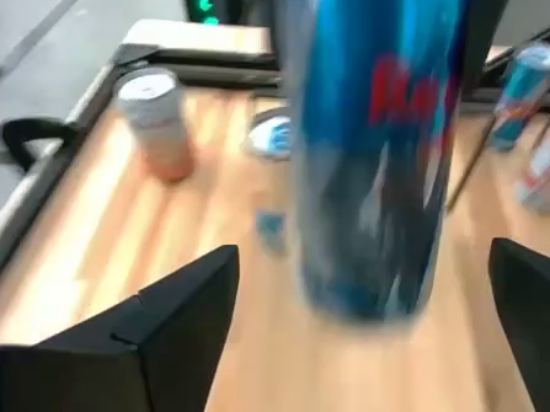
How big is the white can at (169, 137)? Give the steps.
Physical size ≈ 13.2 cm
Edges: (137, 70), (188, 175)
Size in pixels = sqrt((188 - 137)^2 + (175 - 70)^2) = 117 px
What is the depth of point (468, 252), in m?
0.443
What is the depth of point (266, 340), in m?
0.372
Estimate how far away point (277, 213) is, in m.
0.330
